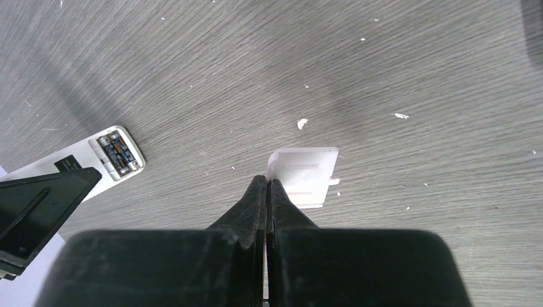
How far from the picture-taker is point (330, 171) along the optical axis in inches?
5.59

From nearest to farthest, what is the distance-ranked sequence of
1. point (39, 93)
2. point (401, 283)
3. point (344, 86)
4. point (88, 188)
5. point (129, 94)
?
point (401, 283)
point (344, 86)
point (88, 188)
point (129, 94)
point (39, 93)

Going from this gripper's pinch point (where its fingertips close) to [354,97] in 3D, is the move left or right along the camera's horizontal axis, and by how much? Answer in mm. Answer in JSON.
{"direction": "right", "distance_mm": 55}

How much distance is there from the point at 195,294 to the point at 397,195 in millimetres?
192

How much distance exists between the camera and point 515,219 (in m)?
0.170

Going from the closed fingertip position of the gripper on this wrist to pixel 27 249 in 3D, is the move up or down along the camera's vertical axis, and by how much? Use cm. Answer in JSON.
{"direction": "down", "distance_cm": 5.1}

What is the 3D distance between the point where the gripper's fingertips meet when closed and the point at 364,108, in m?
0.082

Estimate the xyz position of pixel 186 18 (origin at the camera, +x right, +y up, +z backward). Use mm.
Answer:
(-63, 99, -200)

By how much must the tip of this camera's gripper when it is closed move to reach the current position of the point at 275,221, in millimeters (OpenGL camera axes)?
(4, -4, 62)

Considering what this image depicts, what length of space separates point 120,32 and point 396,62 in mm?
220

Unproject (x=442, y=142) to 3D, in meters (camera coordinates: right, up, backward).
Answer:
(0.102, 0.007, -0.167)

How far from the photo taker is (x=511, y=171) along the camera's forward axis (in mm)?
158

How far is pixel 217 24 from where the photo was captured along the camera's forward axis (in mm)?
193

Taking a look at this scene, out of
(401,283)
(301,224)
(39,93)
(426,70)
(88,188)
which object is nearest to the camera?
(401,283)

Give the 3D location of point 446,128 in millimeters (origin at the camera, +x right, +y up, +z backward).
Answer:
(102, 16, -162)

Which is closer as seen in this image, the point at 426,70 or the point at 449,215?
the point at 426,70

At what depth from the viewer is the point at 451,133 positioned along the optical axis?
162 mm

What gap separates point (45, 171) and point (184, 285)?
0.272 m

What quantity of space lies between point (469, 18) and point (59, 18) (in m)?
0.325

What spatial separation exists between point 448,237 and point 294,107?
142 millimetres

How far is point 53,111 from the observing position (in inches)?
13.21

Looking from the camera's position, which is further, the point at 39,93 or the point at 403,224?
the point at 39,93

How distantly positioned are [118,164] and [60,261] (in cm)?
27.6

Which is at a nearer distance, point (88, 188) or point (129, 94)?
point (88, 188)

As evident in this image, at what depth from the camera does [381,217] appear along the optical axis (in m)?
0.209

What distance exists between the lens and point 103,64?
0.260 m

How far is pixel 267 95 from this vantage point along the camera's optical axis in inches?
7.95
